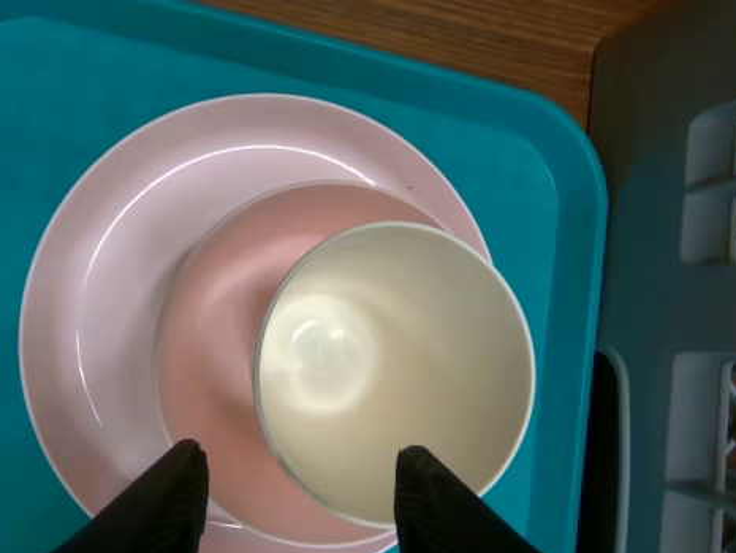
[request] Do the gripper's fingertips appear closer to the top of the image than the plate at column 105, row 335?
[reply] no
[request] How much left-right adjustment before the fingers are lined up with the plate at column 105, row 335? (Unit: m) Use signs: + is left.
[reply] +0.074
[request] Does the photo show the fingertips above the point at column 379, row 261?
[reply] no
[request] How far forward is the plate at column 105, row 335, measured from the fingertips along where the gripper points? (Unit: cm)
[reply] 9.5
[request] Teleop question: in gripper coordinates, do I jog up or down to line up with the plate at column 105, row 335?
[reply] down
